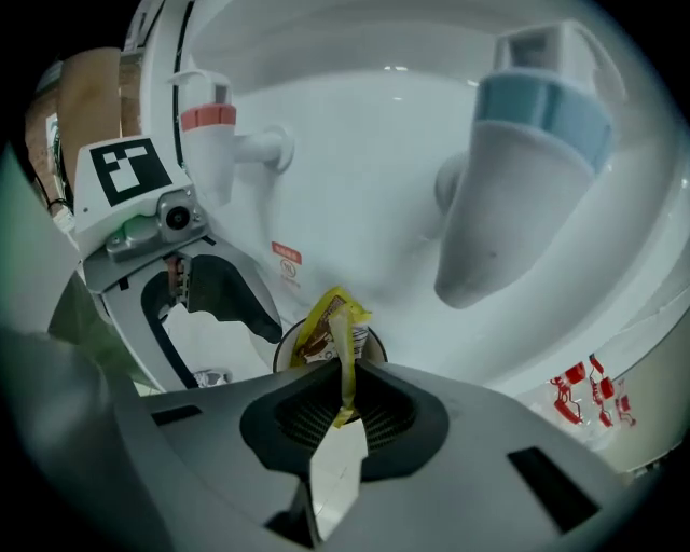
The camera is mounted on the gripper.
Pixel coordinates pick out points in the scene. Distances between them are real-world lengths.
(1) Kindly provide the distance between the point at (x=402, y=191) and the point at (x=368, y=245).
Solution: 1.7 inches
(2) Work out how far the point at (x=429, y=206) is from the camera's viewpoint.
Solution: 3.3 inches
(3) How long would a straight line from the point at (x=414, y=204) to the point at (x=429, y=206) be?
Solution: 0.3 inches
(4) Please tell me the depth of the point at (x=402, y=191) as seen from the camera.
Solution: 3.2 inches
